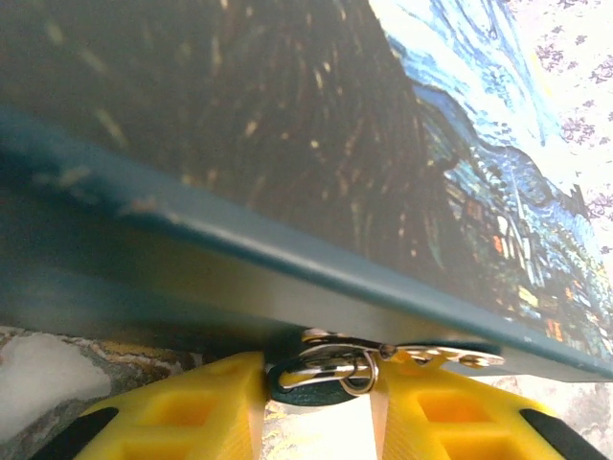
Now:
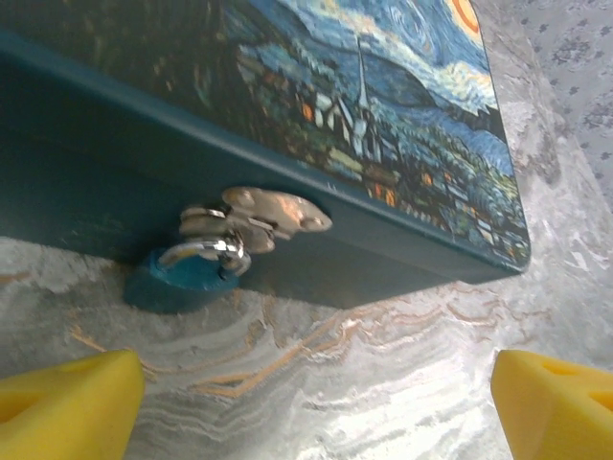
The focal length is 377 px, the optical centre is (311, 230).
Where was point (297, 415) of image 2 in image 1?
out of view
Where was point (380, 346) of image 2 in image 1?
out of view
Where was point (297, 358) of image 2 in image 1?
out of view
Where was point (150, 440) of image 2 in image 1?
out of view
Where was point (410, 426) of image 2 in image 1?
out of view
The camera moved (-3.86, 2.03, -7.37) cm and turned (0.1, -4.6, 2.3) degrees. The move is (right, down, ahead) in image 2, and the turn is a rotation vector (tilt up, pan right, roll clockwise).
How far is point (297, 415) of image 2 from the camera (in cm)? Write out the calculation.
In image 1: out of view, so can't triangulate
Depth by eye ≈ 13.1 cm
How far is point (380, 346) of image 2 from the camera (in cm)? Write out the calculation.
In image 1: out of view, so can't triangulate
Depth by eye ≈ 16.6 cm
